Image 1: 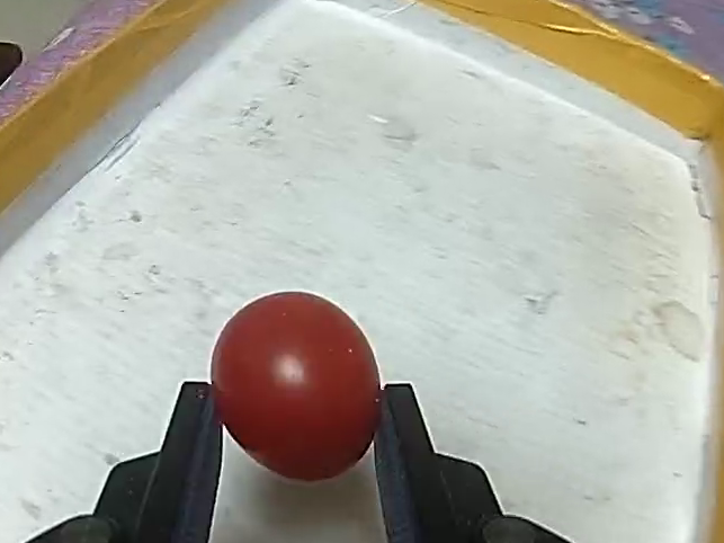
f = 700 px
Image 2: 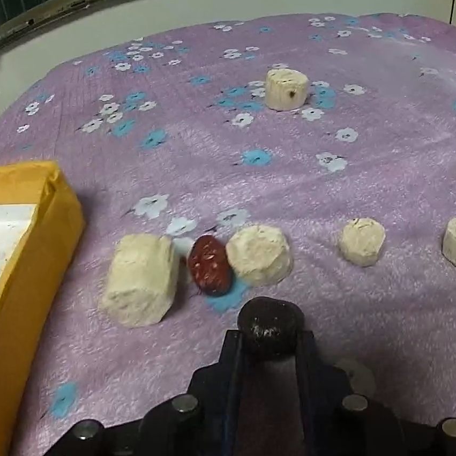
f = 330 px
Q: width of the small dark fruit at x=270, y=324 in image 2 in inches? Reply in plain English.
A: I'd put it at 1.0 inches.
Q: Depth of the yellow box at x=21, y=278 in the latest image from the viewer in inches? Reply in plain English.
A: I'd estimate 4.6 inches.
